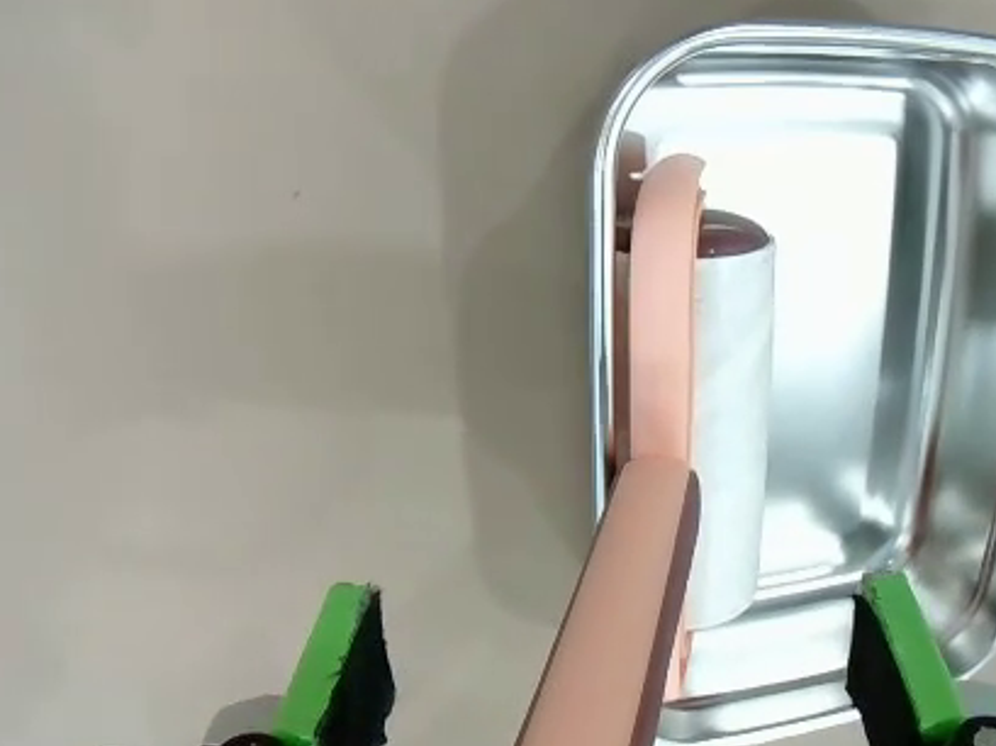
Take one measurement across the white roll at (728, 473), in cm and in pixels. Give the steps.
Real size ≈ 10.2 cm
Opposite edges: (724, 621), (736, 216)
Size in pixels = √((736 - 724)² + (621 - 216)²) = 405 px
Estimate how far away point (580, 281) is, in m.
0.23
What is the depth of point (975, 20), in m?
0.23
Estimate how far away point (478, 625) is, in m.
0.26
